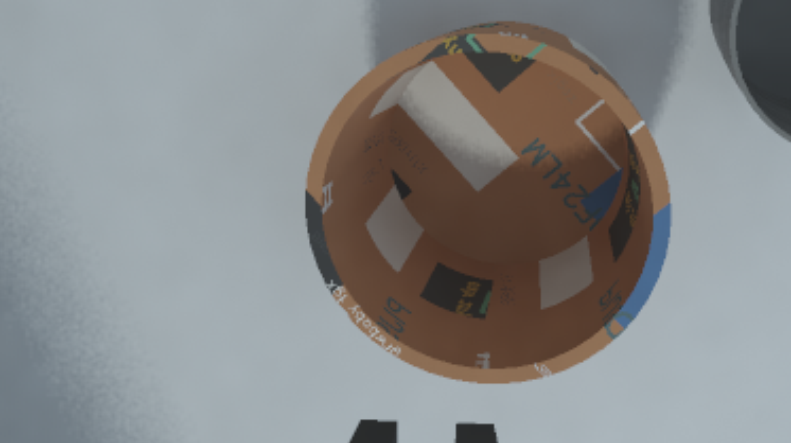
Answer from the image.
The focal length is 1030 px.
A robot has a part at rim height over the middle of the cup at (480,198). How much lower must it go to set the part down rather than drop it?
0.062 metres
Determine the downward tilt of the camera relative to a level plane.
68 deg
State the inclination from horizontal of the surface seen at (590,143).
0 deg
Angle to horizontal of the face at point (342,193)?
85 deg
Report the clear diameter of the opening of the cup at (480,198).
0.084 metres
